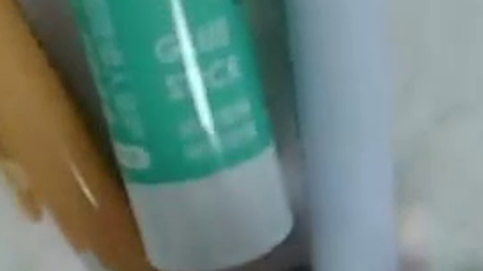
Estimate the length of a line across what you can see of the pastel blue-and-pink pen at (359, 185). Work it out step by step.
True span ~ 1.2 cm
Edge pixels: (307, 191), (393, 182)
Apparent span = sqrt((393 - 307)**2 + (191 - 182)**2) = 86 px
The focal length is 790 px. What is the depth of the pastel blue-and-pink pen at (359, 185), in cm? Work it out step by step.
Distance from the camera = focal length * true span / apparent span = 790 * 1.2 / 86 = 11.0 cm
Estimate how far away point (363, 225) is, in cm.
11.4
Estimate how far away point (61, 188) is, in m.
0.110
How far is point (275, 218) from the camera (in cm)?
10.9
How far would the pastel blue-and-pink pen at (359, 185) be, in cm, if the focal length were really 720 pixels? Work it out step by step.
Distance from the camera = focal length * true span / apparent span = 720 * 1.2 / 86 = 10.0 cm
